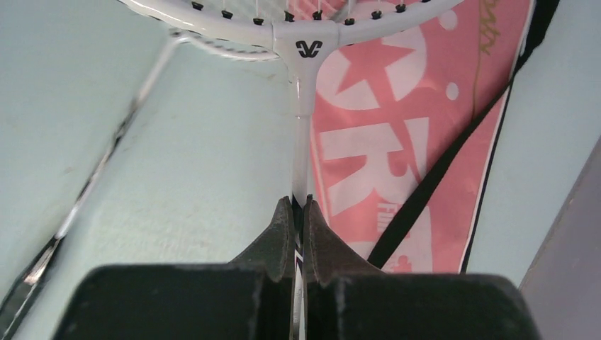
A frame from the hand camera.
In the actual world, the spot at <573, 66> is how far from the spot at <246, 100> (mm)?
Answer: 341 mm
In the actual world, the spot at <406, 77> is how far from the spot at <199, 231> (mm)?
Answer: 251 mm
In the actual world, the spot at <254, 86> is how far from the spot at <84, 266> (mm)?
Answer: 254 mm
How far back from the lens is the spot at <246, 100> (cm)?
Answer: 29.1 cm
